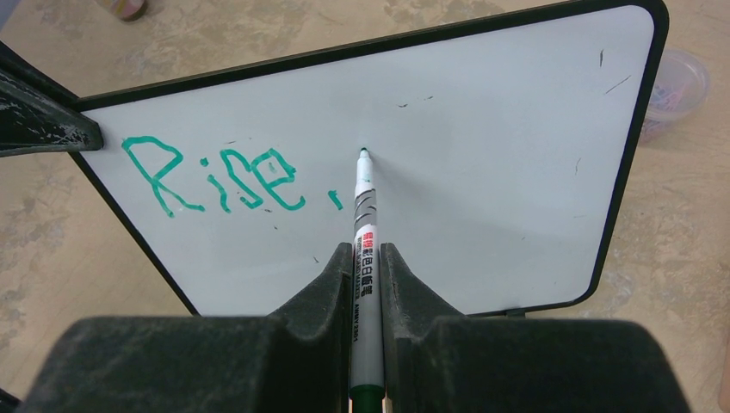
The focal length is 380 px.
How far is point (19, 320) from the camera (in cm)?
36.9
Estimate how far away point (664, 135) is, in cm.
32.5
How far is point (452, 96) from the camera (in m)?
0.182
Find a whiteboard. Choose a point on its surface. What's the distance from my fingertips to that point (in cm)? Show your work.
Where the fingertips would meet: pixel (367, 251), depth ~ 15.0 cm
Whiteboard: pixel (487, 114), depth ~ 18.7 cm
Forward = object depth - fingertip depth = 18.7 - 15.0 = 3.7 cm
Right of the fingertips ~ 6.0 cm
Down from the fingertips ~ -6.5 cm
Straight-line distance = sqrt(forward**2 + right**2 + down**2) = sqrt(3.7**2 + 6.0**2 + (-6.5)**2) = 9.6 cm
